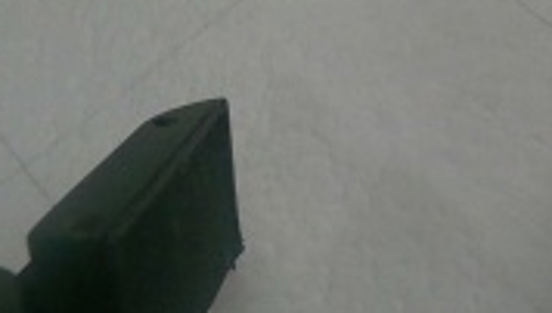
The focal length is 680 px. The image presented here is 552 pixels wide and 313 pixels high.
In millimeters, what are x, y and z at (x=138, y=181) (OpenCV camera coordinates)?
(-14, 3, 79)

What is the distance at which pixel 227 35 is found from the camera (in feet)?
0.491

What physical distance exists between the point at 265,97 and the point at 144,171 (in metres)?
0.064

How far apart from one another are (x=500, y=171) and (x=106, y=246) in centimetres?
8.1

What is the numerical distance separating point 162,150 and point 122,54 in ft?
0.242

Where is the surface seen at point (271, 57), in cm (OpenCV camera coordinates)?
(-0.1, -2.1, 14.5)

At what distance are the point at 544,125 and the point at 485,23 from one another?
27 millimetres

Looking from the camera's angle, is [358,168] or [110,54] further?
[110,54]

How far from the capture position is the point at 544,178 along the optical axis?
4.83 inches

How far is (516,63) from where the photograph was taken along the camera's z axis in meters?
0.133

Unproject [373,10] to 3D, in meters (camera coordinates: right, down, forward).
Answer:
(0.021, -0.032, 0.144)

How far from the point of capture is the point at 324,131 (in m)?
0.137

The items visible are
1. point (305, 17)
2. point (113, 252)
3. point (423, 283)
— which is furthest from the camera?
point (305, 17)

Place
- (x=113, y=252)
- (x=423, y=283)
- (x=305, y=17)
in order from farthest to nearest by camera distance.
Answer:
(x=305, y=17) → (x=423, y=283) → (x=113, y=252)

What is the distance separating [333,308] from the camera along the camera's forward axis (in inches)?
4.87

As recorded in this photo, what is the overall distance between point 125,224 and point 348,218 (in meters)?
0.065

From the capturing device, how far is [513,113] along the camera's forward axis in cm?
12.9

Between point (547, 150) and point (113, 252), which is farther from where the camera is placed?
point (547, 150)

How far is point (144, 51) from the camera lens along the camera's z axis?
6.01 inches

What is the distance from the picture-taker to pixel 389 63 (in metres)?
0.139

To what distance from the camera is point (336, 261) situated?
0.415 feet

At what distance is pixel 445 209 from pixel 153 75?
2.66 inches
